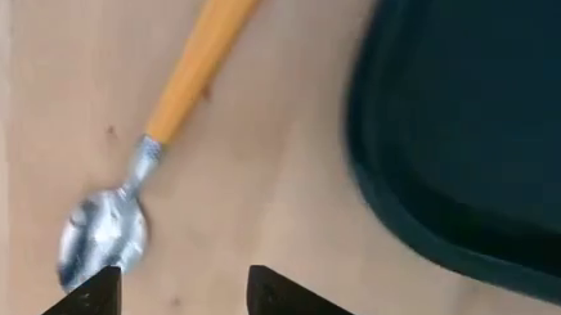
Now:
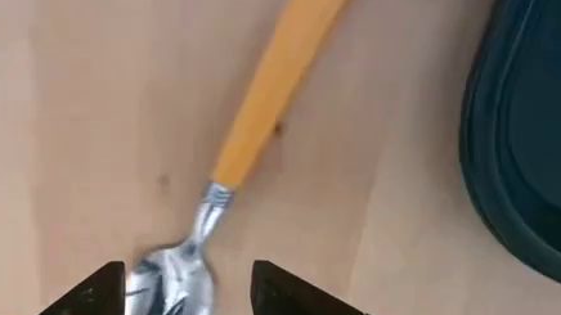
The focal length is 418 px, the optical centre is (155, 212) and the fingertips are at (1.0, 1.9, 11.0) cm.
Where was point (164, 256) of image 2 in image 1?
[103, 197]
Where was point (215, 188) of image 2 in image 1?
[149, 142]
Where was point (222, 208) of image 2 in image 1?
[155, 159]
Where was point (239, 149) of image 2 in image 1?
[167, 109]
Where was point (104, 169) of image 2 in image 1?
[62, 115]
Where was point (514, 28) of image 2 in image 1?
[391, 25]
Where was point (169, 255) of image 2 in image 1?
[108, 196]
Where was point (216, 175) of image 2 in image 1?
[150, 132]
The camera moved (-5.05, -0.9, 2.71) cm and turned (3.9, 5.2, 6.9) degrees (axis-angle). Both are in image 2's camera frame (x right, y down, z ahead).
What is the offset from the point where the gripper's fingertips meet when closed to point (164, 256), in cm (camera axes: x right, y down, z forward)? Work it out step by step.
Same point in image 1: (103, 197)
Lens distortion: small
Without the rotation = (103, 197) rotated by (-3.9, -5.2, -6.9) degrees = (64, 234)
Shift in x = 64 - 164 = -100 px
Pixels from centre = 64 - 155 = -91 px
Depth = (focal length × move right - pixels from centre × move ahead) / shift = (418 × (-5.05) - (-91) × 2.71) / (-100) = (-2110.9 - (-246.61)) / (-100) = -1864.29 / (-100) = 18.6 cm
Right of the camera = (x - centre x) × depth / focal length = (164 - 155) × 18.6 / 418 = 0.4 cm
Down from the camera = (y - centre y) × depth / focal length = (256 - 212) × 18.6 / 418 = 2.0 cm
Offset = (right, down, depth) - fingertips = (0.4, 2.0, 18.6) - (1.0, 1.9, 11.0) = (-0.6, 0.1, 7.6) cm
If I closed now, would that point be between the fingertips? no
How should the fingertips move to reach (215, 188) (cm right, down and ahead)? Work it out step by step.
Same point in image 1: (149, 142)
Lens distortion: small
Without the rotation = (149, 142) rotated by (-3.9, -5.2, -6.9) degrees = (105, 174)
Shift in x = 105 - 215 = -110 px
Pixels from centre = 105 - 155 = -50 px
Depth = (focal length × move right - pixels from centre × move ahead) / shift = (418 × (-5.05) - (-50) × 2.71) / (-110) = (-2110.9 - (-135.5)) / (-110) = -1975.4 / (-110) = 18.0 cm
Right of the camera = (x - centre x) × depth / focal length = (215 - 155) × 18.0 / 418 = 2.6 cm
Down from the camera = (y - centre y) × depth / focal length = (188 - 212) × 18.0 / 418 = -1.0 cm
Offset = (right, down, depth) - fingertips = (2.6, -1.0, 18.0) - (1.0, 1.9, 11.0) = (1.6, -2.9, 7.0) cm
If I closed now, would that point be between the fingertips? no
